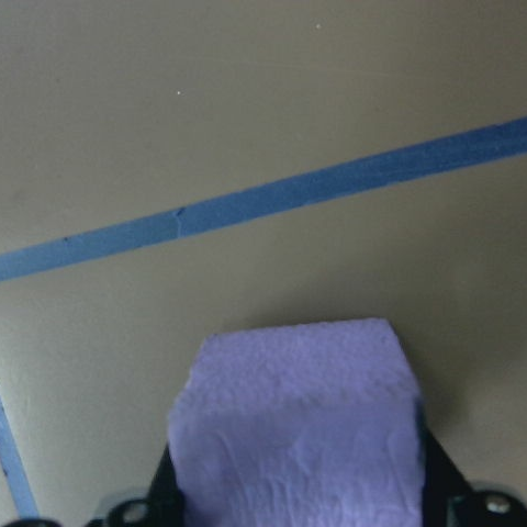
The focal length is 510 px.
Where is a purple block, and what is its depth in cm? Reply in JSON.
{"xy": [296, 427], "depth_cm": 11.9}
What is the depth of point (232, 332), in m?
0.176
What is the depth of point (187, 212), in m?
0.172
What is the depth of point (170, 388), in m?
0.187
